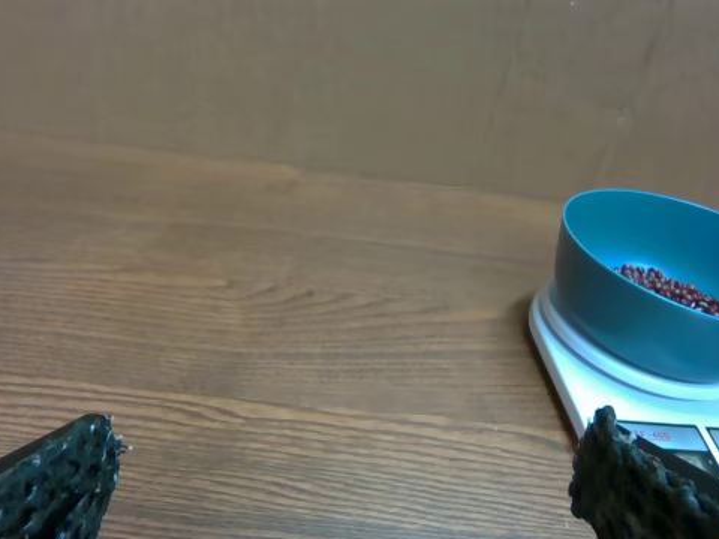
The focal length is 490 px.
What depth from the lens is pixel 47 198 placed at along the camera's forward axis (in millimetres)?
466

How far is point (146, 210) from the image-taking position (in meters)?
0.471

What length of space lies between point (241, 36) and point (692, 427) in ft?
1.753

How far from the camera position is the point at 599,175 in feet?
1.991

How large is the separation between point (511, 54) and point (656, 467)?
53.9cm

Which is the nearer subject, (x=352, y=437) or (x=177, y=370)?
(x=352, y=437)

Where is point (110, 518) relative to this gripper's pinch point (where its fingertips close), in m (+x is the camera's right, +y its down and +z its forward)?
(-0.118, 0.086, 0.135)

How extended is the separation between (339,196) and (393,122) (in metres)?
0.114

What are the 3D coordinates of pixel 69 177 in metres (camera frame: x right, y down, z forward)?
(-0.307, -0.098, 0.509)

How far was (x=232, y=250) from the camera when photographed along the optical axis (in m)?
0.433

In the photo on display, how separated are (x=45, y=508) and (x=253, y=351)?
26.1 centimetres

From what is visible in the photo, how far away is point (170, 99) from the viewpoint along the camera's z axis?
0.566 m

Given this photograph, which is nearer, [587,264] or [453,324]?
[587,264]

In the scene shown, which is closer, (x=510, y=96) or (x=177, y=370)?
(x=177, y=370)

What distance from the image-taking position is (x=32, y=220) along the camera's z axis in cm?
43.1

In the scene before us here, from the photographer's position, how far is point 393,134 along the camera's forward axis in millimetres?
583

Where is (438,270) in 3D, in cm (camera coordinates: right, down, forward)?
(7.2, 0.1, 45.1)

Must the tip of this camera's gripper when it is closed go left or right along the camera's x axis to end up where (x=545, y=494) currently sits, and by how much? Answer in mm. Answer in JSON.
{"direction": "right", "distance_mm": 106}

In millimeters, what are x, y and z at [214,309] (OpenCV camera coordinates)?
(-109, 30, 365)

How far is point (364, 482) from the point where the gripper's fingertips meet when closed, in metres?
0.188

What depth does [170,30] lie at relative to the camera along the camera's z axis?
52.4 centimetres

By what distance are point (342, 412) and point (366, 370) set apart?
0.040 metres

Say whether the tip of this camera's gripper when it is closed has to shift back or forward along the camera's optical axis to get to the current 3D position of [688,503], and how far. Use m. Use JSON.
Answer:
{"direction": "back", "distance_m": 0.028}

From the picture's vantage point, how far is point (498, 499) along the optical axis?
266 mm

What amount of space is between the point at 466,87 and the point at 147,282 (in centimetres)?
39.8

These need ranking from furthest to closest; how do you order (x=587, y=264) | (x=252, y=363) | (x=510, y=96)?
(x=510, y=96) > (x=252, y=363) > (x=587, y=264)

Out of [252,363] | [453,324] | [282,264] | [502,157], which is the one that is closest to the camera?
[252,363]
